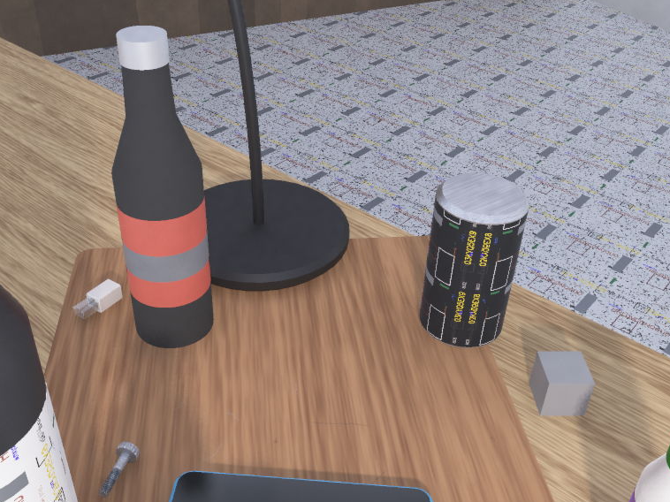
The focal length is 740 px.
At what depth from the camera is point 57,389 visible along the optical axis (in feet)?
1.714

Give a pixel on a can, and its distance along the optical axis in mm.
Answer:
(472, 258), 518 mm

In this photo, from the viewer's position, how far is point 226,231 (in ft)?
2.158

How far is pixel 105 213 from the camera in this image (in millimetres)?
707

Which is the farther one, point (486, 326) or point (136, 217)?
point (486, 326)

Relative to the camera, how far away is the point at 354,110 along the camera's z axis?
112.76 inches

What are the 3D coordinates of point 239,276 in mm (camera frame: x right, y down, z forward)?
(-78, 21, 609)

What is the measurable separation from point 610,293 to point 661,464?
5.625 feet

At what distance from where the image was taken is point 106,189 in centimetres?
74.2

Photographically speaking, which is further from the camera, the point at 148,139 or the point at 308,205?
the point at 308,205

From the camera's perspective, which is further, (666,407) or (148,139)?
(666,407)

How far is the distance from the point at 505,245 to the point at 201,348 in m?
0.237

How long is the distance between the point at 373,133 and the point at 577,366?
7.395 ft

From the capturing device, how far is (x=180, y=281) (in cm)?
52.7

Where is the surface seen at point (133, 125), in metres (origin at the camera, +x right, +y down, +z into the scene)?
(-0.128, -0.080, 0.470)

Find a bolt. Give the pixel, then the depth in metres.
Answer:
[125,457], 0.465 metres

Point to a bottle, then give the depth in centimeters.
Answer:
(160,200), 48.4 centimeters

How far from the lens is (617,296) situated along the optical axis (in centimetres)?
197.9

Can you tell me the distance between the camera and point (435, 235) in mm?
534

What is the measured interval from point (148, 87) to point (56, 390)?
22.5 centimetres

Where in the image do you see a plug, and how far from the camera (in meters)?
[99, 299], 0.582 meters
